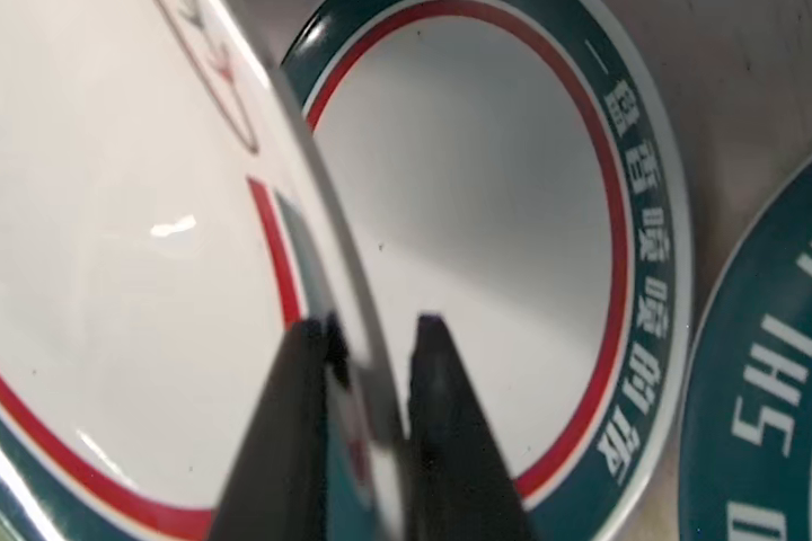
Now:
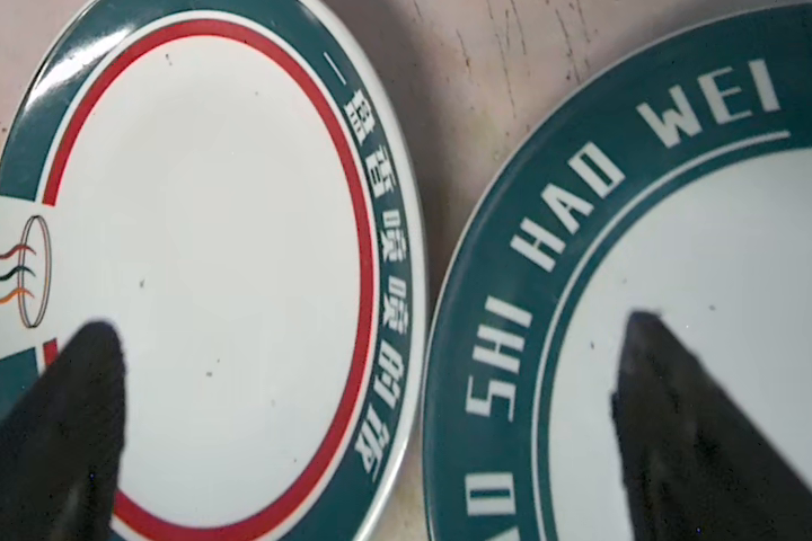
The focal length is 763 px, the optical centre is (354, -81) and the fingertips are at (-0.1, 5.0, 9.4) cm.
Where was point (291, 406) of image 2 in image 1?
[528, 393]
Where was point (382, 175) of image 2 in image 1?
[644, 171]
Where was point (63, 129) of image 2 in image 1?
[316, 92]
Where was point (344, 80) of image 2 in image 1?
[607, 70]
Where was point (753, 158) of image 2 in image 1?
out of view
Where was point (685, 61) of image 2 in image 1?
out of view
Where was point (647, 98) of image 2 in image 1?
out of view
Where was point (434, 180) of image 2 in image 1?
[704, 185]
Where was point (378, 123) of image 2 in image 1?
[644, 117]
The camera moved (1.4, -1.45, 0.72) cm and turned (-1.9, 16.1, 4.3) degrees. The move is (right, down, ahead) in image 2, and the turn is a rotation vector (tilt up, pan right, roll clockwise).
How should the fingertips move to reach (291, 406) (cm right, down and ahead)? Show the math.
Same point in image 1: (528, 393)
Lens distortion: small
Corrected for the turn = (528, 393) rotated by (1.9, -16.1, -4.3) degrees = (342, 340)
Disparity in y = 340 - 406 = -66 px
Pixels from centre = 340 - (-81) = 421 px
Depth = (focal length * move down - pixels from centre * move ahead) / disparity = (763 * (-1.45) - 421 * 0.72) / (-66) = (-1106.35 - 303.12) / (-66) = -1409.47 / (-66) = 21.4 cm
Right of the camera: about -1.8 cm
Down from the camera: about 12.8 cm
Offset = (right, down, depth) - fingertips = (-1.8, 12.8, 21.4) - (-0.1, 5.0, 9.4) = (-1.7, 7.8, 12.0) cm
Between the fingers? no
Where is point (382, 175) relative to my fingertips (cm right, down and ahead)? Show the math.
Same point in image 1: (644, 171)
Lens distortion: small
Corrected for the turn = (644, 171) rotated by (1.9, -16.1, -4.3) degrees = (431, 115)
Disparity in y = 115 - 175 = -60 px
Pixels from centre = 115 - (-81) = 196 px
Depth = (focal length * move down - pixels from centre * move ahead) / disparity = (763 * (-1.45) - 196 * 0.72) / (-60) = (-1106.35 - 141.12) / (-60) = -1247.47 / (-60) = 20.8 cm
Right of the camera: about 0.8 cm
Down from the camera: about 6.5 cm
Offset = (right, down, depth) - fingertips = (0.8, 6.5, 20.8) - (-0.1, 5.0, 9.4) = (0.9, 1.5, 11.4) cm
Between the fingers? no
